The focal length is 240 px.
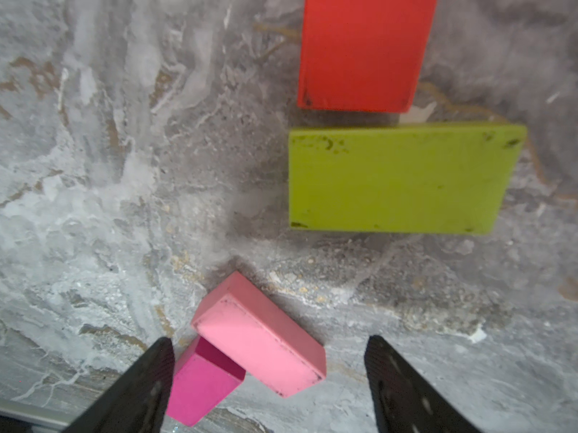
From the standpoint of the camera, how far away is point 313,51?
6.1cm

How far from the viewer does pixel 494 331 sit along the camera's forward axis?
4.45 inches

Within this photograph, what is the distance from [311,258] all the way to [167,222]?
0.208 feet

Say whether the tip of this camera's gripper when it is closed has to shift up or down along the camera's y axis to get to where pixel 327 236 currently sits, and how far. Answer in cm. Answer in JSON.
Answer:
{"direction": "up", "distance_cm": 4.2}

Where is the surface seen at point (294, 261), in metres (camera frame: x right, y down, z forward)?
(0.002, 0.018, 0.105)

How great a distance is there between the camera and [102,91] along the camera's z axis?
0.266 feet

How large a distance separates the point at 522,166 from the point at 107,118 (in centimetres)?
14.4

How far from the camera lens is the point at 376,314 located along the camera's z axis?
0.11m

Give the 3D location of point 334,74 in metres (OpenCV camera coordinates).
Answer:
(0.011, -0.034, 0.063)

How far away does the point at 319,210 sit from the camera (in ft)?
0.26

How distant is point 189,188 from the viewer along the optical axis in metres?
0.09

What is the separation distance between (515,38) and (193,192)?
0.11 m

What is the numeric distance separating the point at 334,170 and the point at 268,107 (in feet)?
0.10

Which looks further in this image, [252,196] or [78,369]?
[78,369]

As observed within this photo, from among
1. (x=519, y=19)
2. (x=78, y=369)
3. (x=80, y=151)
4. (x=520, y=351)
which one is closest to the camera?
(x=519, y=19)

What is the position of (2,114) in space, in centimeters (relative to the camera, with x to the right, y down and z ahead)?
(-11.3, -3.7, 8.7)

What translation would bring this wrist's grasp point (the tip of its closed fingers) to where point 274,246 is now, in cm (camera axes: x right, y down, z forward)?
(0.0, -3.8, 0.7)

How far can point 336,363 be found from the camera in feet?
0.42

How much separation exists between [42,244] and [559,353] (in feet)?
0.80

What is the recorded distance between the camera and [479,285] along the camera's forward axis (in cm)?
10.4

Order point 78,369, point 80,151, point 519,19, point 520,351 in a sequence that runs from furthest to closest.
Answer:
point 78,369, point 520,351, point 80,151, point 519,19

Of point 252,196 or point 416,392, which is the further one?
point 252,196

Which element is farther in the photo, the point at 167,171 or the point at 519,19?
the point at 167,171

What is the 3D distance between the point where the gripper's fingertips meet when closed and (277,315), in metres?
0.02

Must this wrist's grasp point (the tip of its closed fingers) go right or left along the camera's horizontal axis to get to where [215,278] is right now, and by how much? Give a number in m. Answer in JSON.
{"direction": "left", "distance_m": 0.028}

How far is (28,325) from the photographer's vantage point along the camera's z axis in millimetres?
138

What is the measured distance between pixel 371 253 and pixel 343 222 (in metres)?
0.03
